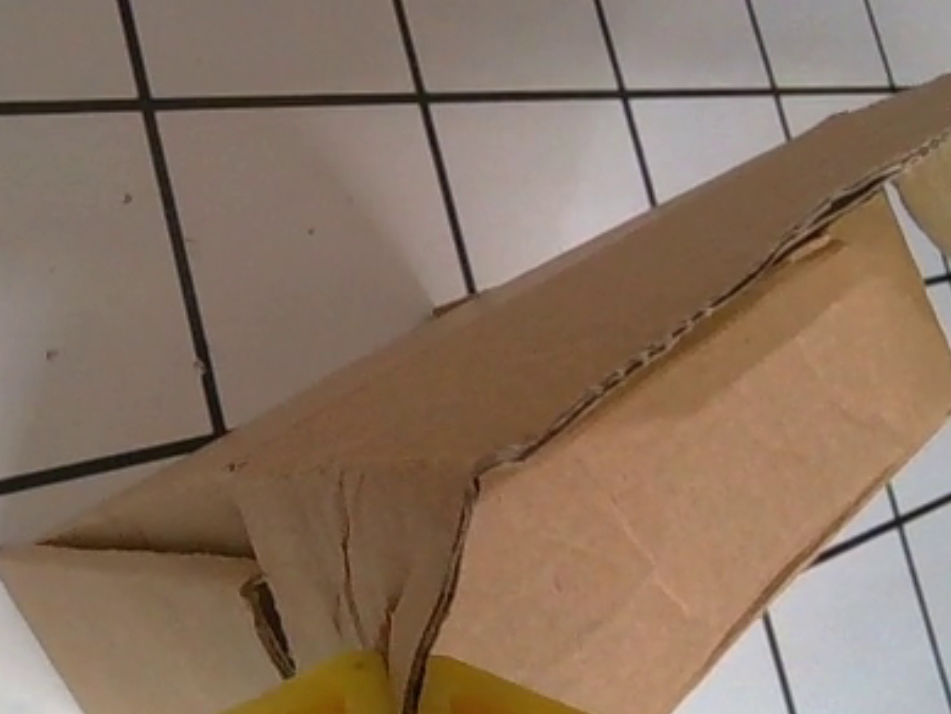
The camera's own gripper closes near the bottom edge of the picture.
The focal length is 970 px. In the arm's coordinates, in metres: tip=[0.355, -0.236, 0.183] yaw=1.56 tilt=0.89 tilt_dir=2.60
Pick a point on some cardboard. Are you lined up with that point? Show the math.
Cardboard: at (556, 492)
Going straight down, the gripper lands at: (13, 652)
Offset right in the picture ≈ 0.037 m
Offset up in the picture ≈ 0.024 m
Picture right, in the arm's axes = (cos(yaw), sin(yaw)) = (cos(1.56), sin(1.56)) = (0.011, 1.000)
Picture up, in the arm's axes = (-sin(yaw), cos(yaw)) = (-1.000, 0.011)
Move = offset right × picture right + offset up × picture up = 0.037 × (0.011, 1.000) + 0.024 × (-1.000, 0.011) = (-0.024, 0.037) m
Goal = tip + move = (0.355, -0.236) + (-0.024, 0.037) = (0.331, -0.199) m
Length of the move = √((-0.024)² + 0.037²) = 0.044 m
Lined up (within 0.02 m)? 0.044 ≥ 0.02, so no
